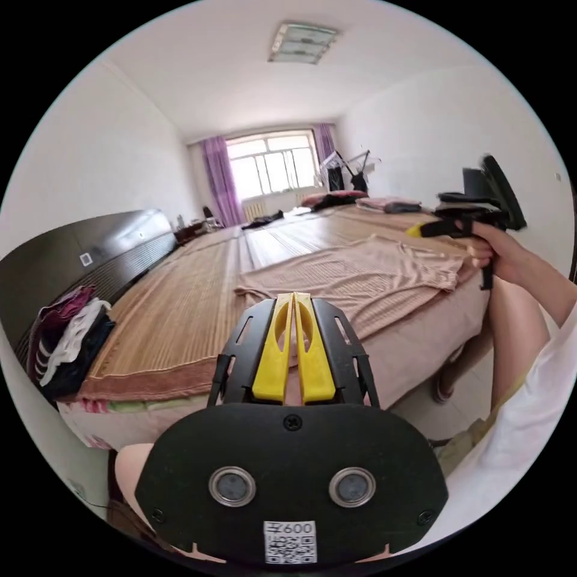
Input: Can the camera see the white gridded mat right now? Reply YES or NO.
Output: NO
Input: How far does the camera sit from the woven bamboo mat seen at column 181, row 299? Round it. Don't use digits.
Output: twenty-four inches
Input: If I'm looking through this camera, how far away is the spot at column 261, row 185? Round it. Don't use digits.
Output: one hundred sixty-five inches
